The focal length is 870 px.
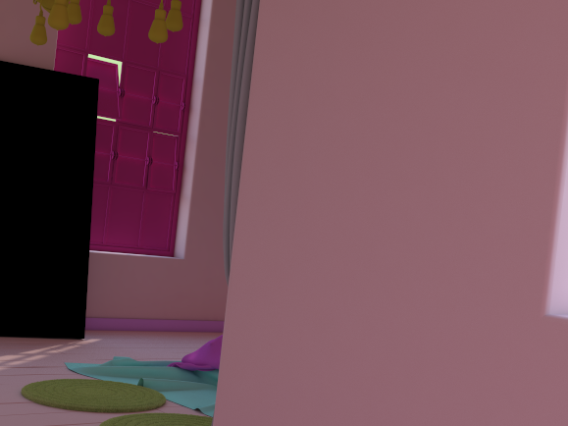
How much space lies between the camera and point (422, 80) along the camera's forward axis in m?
2.65

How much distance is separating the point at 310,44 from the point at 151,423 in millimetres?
2251

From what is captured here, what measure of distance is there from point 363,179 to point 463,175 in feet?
1.35

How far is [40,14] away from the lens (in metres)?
5.43

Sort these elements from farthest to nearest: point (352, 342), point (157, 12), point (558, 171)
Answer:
point (157, 12) > point (352, 342) > point (558, 171)

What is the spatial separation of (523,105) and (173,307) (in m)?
6.44

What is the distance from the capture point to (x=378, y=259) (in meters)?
2.71

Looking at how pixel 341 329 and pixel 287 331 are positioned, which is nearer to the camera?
pixel 341 329

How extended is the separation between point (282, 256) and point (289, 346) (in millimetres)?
319

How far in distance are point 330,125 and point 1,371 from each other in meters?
3.45

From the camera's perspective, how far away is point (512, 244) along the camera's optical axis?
232 cm

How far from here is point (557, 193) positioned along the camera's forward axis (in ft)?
7.33

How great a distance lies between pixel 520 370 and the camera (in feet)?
7.41

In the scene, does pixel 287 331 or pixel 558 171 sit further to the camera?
pixel 287 331

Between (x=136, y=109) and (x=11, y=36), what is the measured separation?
1393mm

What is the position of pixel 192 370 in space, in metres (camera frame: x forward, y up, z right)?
(5.85, -1.06, -0.61)

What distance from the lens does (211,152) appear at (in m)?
8.63

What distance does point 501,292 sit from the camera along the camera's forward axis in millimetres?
2334

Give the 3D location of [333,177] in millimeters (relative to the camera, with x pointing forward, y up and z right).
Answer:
(2919, 119, 165)

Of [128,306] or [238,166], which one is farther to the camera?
[128,306]

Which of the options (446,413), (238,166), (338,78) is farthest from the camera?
(238,166)

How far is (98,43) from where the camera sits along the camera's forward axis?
8.08 meters

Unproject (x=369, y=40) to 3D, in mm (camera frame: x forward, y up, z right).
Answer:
(2850, 559, 279)
